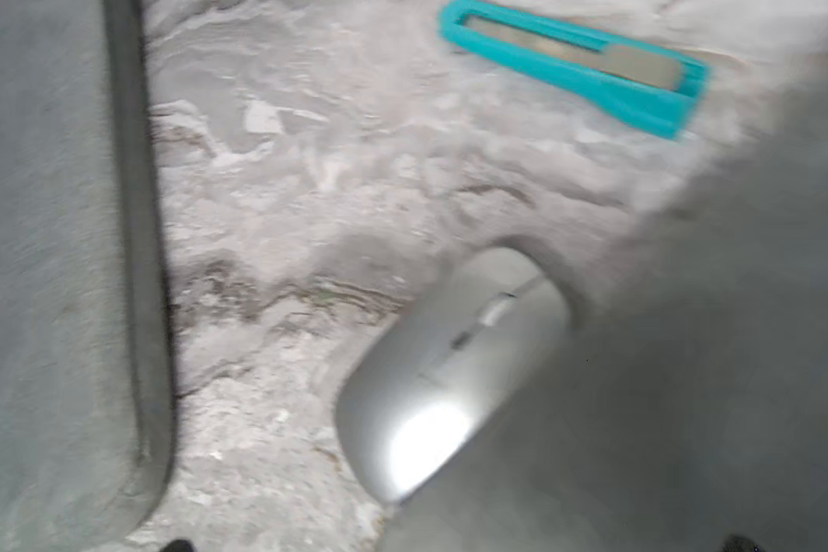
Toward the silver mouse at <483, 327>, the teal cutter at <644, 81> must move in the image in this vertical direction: down.
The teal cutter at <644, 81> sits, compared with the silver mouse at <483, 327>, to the right in the photo.
